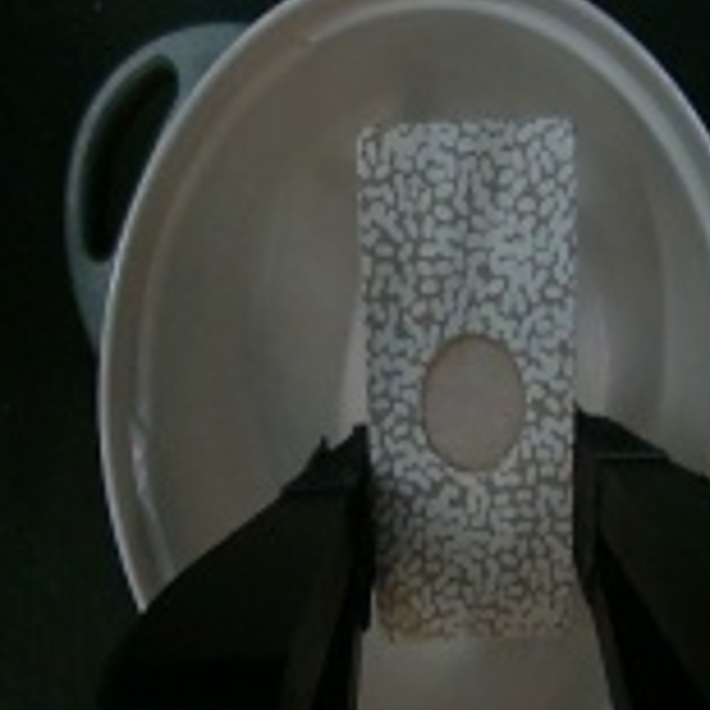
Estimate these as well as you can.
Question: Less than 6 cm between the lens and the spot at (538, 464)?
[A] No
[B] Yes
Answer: [A] No

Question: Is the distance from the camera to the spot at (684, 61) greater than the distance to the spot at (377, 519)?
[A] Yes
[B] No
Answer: [A] Yes

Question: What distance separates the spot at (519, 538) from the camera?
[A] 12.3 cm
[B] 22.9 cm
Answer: [A] 12.3 cm

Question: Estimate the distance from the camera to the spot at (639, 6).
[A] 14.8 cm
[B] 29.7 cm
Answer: [A] 14.8 cm

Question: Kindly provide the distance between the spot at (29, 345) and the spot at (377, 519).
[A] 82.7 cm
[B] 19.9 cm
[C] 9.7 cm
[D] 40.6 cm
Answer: [C] 9.7 cm

